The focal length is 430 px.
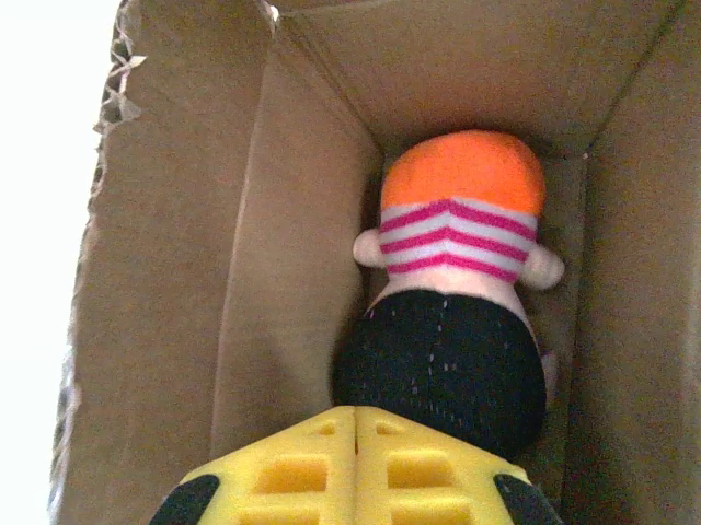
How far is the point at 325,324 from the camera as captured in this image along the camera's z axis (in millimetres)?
219

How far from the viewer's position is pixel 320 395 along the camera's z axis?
0.705 ft

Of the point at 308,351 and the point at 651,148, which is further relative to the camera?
the point at 308,351

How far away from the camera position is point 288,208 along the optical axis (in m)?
0.180

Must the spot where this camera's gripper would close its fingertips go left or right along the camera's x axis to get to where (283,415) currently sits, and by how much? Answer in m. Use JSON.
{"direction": "left", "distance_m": 0.030}

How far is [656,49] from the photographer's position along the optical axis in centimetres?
14.2

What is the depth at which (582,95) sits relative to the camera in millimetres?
180

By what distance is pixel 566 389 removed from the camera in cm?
24.0

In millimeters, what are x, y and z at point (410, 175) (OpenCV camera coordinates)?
(29, -45, 213)

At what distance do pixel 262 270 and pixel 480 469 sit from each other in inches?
4.68

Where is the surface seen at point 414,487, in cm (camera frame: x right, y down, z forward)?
(1.1, 3.7, 7.3)

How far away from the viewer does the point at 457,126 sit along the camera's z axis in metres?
0.220

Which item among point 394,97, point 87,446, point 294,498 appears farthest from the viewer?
point 394,97

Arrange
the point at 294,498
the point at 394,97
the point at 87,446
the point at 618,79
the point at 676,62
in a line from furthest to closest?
the point at 394,97 → the point at 618,79 → the point at 676,62 → the point at 87,446 → the point at 294,498

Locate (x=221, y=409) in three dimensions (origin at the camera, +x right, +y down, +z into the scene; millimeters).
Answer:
(-45, 50, 149)

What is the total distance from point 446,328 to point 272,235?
0.084 metres

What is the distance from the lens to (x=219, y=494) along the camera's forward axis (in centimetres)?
6.1

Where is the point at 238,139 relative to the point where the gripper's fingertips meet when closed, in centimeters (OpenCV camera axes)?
(-3.9, -7.9, 5.3)

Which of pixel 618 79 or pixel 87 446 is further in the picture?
pixel 618 79

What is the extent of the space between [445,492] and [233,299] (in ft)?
0.355

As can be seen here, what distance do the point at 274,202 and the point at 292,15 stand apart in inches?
2.68

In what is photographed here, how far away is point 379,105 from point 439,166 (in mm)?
42

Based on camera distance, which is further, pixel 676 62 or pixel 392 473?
pixel 676 62

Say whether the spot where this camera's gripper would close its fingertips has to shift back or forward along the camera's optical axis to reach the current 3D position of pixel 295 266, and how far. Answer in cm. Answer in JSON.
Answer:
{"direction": "forward", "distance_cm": 9.7}

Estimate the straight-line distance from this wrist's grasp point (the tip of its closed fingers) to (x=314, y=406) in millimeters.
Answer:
123

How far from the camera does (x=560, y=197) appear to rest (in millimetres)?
242

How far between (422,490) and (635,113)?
0.541 ft
